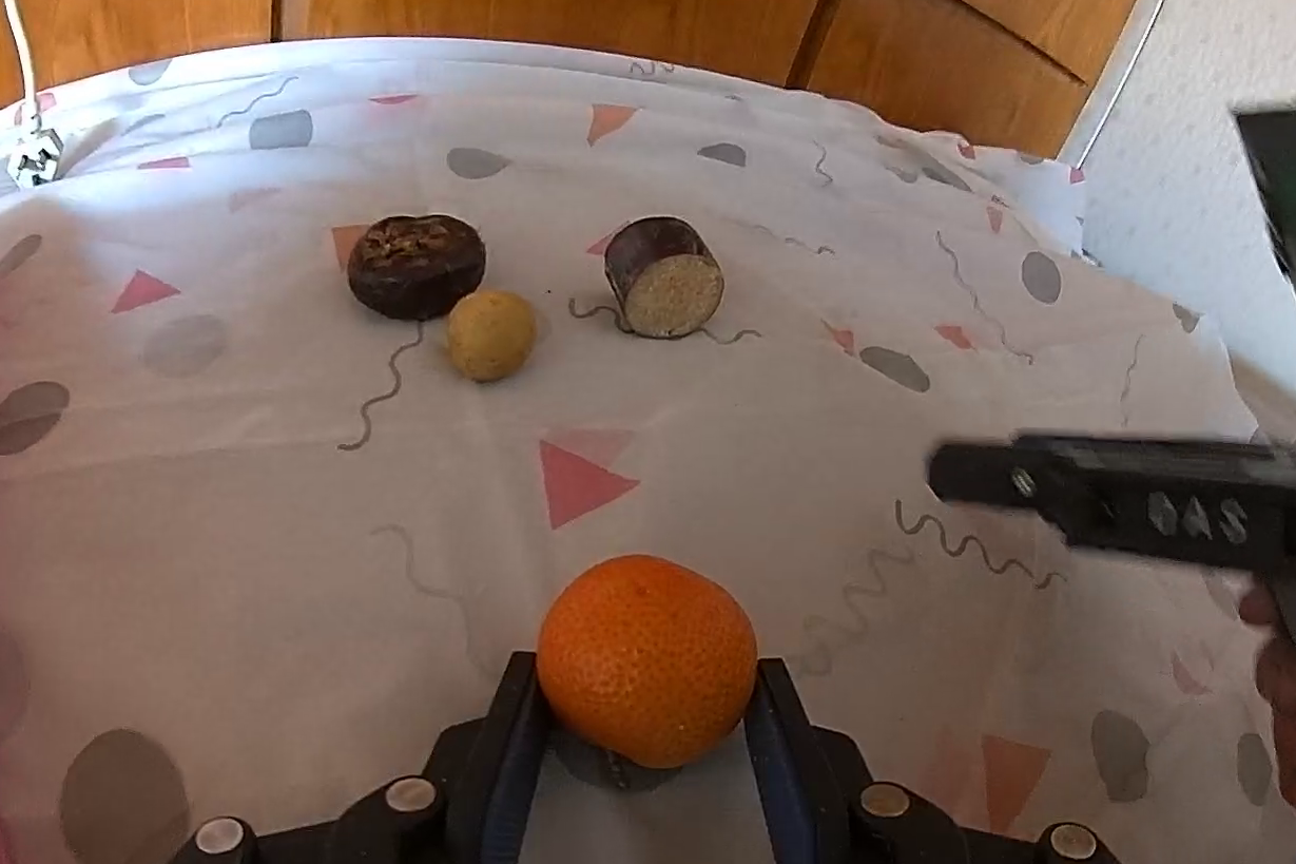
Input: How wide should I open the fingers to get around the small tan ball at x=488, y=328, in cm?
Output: Roughly 2.5 cm.
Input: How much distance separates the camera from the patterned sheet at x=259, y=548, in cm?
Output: Roughly 12.5 cm.
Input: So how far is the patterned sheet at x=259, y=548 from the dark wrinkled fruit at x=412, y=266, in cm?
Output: Roughly 9.7 cm.
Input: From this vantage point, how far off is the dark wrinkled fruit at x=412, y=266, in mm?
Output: Roughly 177 mm.
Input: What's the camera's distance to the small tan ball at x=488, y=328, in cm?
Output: Roughly 16.9 cm.
